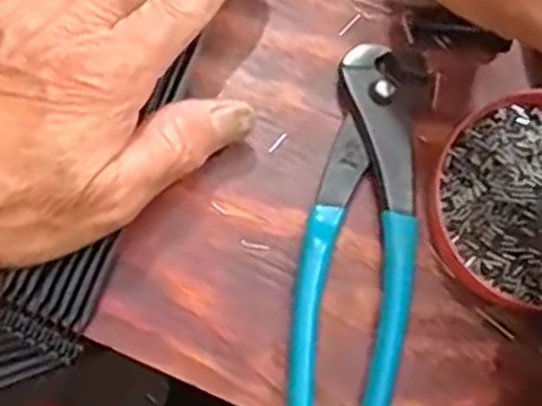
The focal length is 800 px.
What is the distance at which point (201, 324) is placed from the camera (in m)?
0.290

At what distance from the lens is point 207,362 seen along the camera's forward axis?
28.7 centimetres

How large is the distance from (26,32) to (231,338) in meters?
0.126

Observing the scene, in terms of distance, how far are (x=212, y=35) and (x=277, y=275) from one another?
96 millimetres

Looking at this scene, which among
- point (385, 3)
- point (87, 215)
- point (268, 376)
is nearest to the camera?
point (87, 215)

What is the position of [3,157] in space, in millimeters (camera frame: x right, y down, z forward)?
(-84, -14, 251)

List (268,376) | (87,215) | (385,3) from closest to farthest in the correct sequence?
(87,215) < (268,376) < (385,3)

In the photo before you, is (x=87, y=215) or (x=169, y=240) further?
(x=169, y=240)

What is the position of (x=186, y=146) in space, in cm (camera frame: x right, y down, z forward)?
(-2.9, -1.9, 27.3)

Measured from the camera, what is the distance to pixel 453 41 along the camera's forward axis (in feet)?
1.043

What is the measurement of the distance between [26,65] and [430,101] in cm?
14.9

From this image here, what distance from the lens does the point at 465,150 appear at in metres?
0.302

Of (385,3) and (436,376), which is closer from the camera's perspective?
(436,376)

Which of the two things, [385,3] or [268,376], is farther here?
[385,3]

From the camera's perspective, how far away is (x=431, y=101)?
1.020 feet

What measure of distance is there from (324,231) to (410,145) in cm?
4.6

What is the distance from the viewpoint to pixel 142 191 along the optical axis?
267 mm

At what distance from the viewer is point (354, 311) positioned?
0.293 meters

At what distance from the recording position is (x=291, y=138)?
1.010 ft

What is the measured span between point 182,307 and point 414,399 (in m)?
0.090

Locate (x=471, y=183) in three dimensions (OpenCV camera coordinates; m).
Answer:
(0.075, -0.007, 0.302)

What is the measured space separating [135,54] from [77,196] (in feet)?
0.163

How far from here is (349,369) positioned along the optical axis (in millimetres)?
290
